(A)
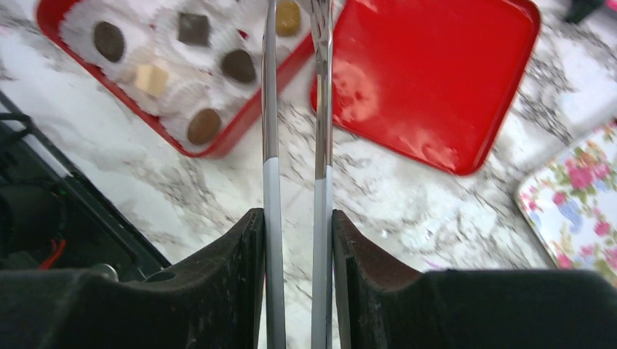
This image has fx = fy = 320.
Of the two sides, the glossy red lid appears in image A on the right.
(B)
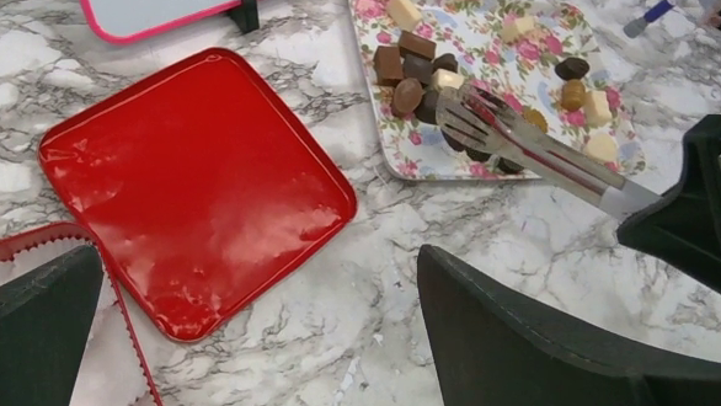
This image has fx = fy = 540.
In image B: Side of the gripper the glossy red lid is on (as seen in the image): left
